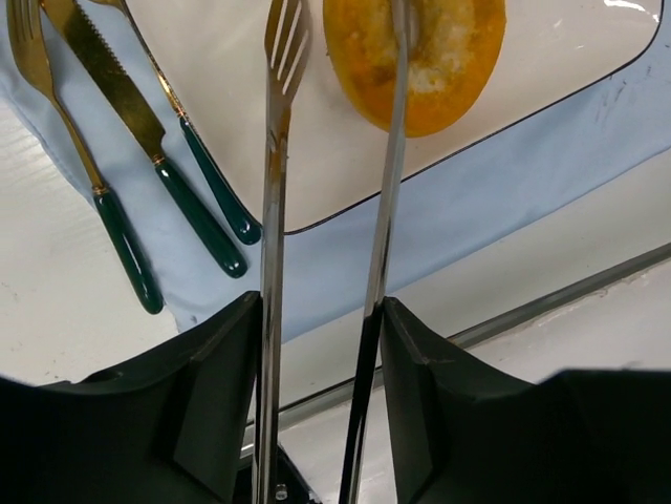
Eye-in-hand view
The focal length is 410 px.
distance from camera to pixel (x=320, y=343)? Roughly 29.9 cm.
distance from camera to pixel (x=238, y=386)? Roughly 11.8 cm.
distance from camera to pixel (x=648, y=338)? Roughly 34.8 cm.
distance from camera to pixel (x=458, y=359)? Roughly 8.6 cm.
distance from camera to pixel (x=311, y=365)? Roughly 30.6 cm.
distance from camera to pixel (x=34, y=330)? Roughly 26.0 cm.
